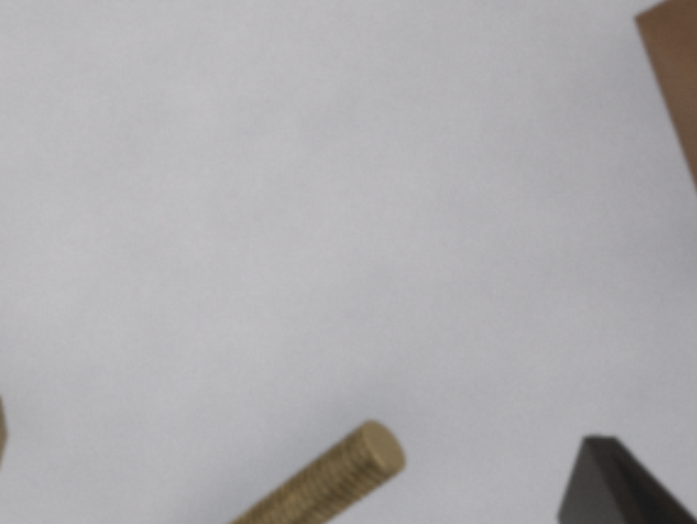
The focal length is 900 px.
Give the straight-line distance between the bolt and the tool tip. Tell me briefly. roughly 2.0 centimetres
Left of the end effector or right of it, where's the point at (419, 258)? Tell me briefly. Right!
What's the remaining forward stroke to the point at (419, 258)? Tell me briefly. 1.4 centimetres forward.
